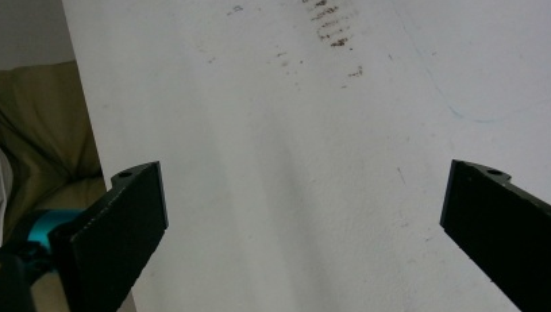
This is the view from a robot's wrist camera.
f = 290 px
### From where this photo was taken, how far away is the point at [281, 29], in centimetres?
27.4 cm

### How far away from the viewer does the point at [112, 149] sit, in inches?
10.0 in

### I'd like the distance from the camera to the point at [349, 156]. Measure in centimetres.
24.6 cm

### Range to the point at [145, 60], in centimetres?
27.3 cm

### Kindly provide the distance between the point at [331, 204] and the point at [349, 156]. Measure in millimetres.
43 mm

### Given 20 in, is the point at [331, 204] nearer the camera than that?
yes

